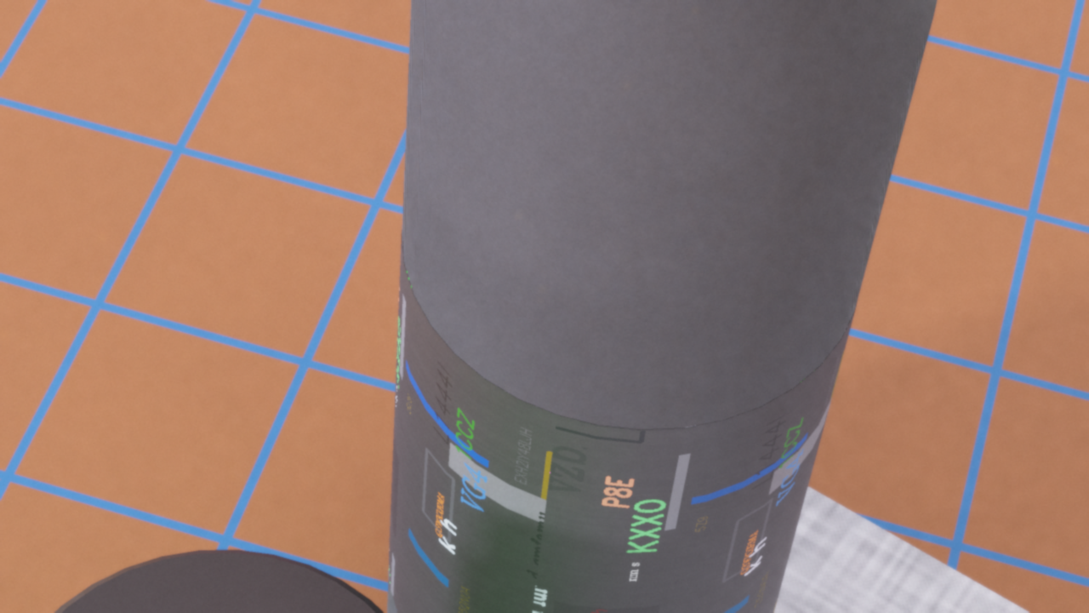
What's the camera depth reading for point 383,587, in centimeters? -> 61.2 cm.
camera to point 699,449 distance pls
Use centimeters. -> 46.3 cm.
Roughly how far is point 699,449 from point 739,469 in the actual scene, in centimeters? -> 1.5 cm.
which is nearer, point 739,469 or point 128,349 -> Point 739,469.
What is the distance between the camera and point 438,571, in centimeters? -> 52.1 cm.
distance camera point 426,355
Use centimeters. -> 47.5 cm.
